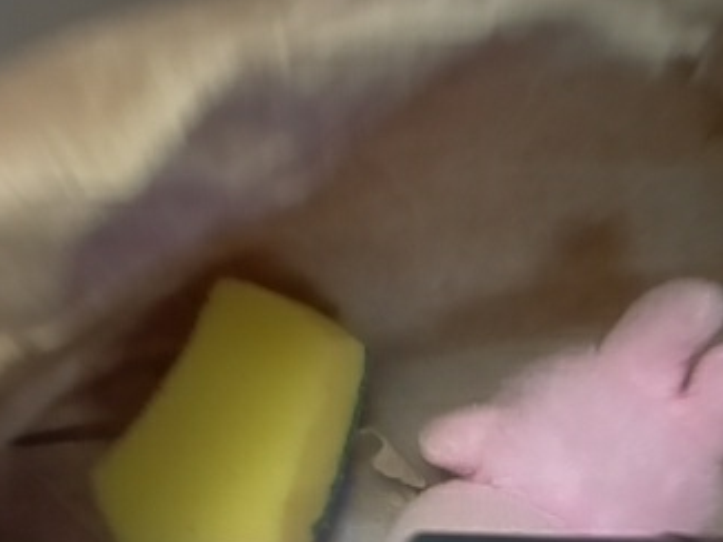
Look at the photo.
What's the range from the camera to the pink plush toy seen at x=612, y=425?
The camera is 13.3 centimeters from the pink plush toy seen at x=612, y=425.
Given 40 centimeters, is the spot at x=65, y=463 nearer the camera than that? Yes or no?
yes
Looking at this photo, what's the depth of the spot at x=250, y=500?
Approximately 13.3 centimeters.
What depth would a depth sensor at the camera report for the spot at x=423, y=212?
It's about 14.7 centimeters away.
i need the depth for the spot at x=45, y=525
It's roughly 15.2 centimeters from the lens.
